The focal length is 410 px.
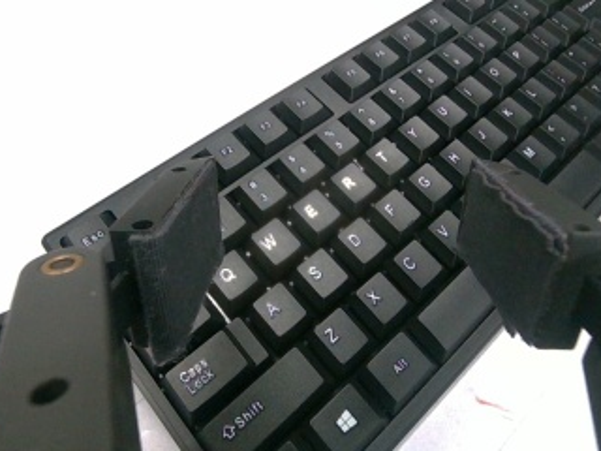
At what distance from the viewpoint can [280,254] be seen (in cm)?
14.0

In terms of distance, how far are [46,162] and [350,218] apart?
13.1cm

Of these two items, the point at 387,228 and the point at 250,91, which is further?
the point at 250,91

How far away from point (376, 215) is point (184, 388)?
86 millimetres

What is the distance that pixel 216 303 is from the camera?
0.134 m

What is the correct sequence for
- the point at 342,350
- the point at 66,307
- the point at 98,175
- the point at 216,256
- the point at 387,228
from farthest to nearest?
the point at 98,175 → the point at 387,228 → the point at 342,350 → the point at 216,256 → the point at 66,307

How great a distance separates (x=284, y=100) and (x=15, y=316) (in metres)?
0.131

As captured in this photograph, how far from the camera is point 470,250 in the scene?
0.331 ft

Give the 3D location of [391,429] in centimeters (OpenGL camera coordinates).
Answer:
(2.8, -6.2, -12.3)

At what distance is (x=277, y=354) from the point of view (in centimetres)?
13.1

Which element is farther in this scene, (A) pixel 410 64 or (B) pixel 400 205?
(A) pixel 410 64

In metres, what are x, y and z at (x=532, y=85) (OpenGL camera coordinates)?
(0.106, 0.064, -0.181)

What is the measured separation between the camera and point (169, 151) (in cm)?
18.0

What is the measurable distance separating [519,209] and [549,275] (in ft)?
0.050

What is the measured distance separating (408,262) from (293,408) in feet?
0.202

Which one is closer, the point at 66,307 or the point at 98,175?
the point at 66,307

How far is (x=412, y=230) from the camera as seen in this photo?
15.0 cm

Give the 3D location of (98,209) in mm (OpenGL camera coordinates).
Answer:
(-72, 6, -147)

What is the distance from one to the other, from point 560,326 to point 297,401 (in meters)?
0.076

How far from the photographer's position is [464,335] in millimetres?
135

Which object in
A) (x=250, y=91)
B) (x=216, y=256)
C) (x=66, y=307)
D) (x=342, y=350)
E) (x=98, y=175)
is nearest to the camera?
(x=66, y=307)

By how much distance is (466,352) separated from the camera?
0.135 metres

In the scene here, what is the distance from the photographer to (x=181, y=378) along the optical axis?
0.122m
